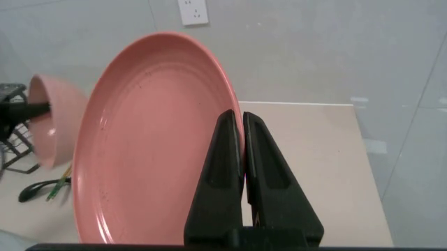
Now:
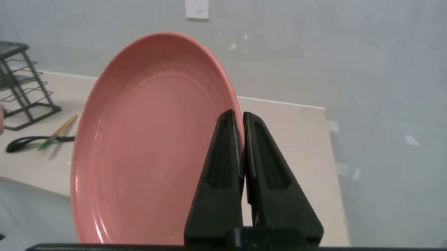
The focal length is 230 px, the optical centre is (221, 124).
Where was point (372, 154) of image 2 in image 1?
[413, 147]
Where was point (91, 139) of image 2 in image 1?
moved
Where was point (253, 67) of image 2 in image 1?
[264, 68]
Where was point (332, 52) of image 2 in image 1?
[354, 40]
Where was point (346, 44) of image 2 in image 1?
[371, 28]
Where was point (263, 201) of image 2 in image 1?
on the gripper
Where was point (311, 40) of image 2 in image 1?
[328, 29]
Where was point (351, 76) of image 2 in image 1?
[381, 64]
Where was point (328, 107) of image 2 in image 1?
[355, 101]
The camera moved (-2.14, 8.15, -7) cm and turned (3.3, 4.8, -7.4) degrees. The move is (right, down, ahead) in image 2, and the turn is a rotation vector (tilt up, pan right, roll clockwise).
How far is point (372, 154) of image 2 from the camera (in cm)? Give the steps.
In image 1: (413, 147)
Lens distortion: small
Without the rotation = (413, 147) rotated by (-3.3, -4.8, 7.4) degrees = (379, 181)
Parallax in y = 181 - 154 = 27 px
Pixels from centre = 181 - 124 = 57 px
Depth = (focal length * move down - pixels from centre * move ahead) / parallax = (230 * 8.15 - 57 * (-7)) / 27 = (1874.5 - (-399)) / 27 = 2273.5 / 27 = 84.2 cm
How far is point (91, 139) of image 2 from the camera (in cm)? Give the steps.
In image 1: it moved, so can't triangulate
Depth by eye ~ 19.9 cm
